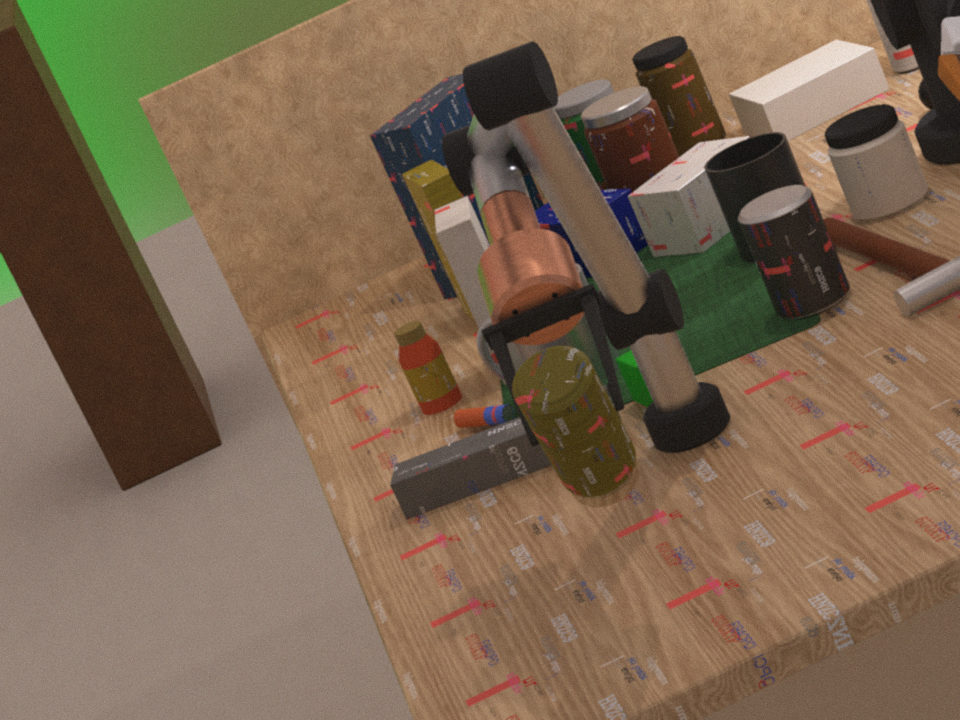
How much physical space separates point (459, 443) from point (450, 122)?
0.63 metres

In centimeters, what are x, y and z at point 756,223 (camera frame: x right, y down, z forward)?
(25.7, -12.7, 240.1)

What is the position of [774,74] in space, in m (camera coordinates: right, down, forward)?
(0.349, -0.338, 3.061)

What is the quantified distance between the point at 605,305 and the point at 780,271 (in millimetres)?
251

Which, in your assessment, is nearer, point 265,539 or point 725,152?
point 725,152

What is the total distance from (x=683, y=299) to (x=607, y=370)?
26.39 inches

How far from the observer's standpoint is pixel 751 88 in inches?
119.96

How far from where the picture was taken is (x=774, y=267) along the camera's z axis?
7.923 ft

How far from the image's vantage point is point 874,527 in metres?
1.97

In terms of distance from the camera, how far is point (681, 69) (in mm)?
3042

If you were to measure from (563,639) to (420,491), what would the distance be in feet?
1.29

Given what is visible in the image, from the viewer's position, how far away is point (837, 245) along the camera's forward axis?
2566 mm

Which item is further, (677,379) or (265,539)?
(265,539)

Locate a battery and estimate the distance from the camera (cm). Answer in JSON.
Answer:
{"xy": [483, 416], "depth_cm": 251.4}

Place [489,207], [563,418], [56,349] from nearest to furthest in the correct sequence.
1. [563,418]
2. [489,207]
3. [56,349]

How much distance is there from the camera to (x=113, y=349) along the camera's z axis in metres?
5.08

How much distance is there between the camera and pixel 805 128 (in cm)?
298.7

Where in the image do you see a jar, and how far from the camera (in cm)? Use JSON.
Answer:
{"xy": [628, 138], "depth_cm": 287.7}

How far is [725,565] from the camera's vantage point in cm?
201.7
